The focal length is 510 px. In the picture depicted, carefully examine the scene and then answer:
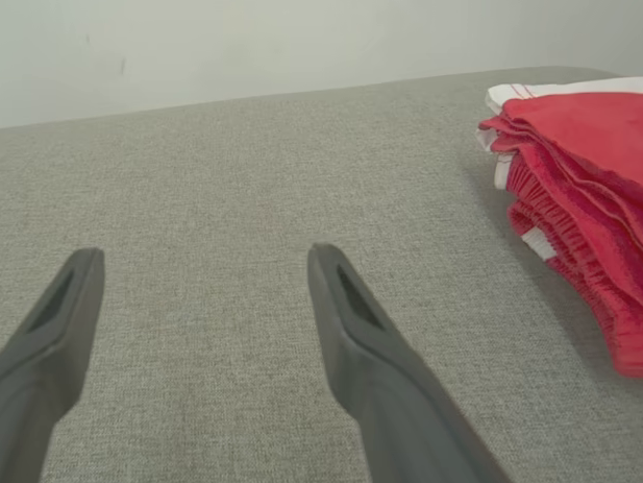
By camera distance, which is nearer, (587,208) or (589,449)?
(589,449)

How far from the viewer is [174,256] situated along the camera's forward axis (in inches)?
10.15

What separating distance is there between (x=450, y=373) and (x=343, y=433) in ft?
0.164

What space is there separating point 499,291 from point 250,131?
0.712 feet

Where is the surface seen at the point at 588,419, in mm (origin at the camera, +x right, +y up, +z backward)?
(94, -64, -200)

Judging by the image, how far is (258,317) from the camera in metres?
0.227

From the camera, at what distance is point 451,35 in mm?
633

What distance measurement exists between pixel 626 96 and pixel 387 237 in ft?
0.429

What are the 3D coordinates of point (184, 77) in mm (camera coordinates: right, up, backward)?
(-164, 199, -602)

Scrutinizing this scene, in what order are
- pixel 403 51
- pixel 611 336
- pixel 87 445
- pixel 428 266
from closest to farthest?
pixel 87 445 → pixel 611 336 → pixel 428 266 → pixel 403 51

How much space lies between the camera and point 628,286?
0.653 ft

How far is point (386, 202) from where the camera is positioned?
0.972 feet

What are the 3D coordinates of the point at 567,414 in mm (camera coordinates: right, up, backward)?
(87, -63, -201)

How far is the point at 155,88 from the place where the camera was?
60.2 centimetres

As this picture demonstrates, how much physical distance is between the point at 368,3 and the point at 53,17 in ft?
1.175

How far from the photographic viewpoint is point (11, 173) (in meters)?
0.334

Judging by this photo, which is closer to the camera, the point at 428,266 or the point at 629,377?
the point at 629,377

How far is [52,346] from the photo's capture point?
0.244ft

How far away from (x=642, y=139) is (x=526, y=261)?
6.8 centimetres

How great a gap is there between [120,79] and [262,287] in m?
0.463

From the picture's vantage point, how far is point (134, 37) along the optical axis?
567mm

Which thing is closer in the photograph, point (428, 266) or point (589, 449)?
point (589, 449)

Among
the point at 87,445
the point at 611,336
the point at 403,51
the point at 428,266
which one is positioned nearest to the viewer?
the point at 87,445
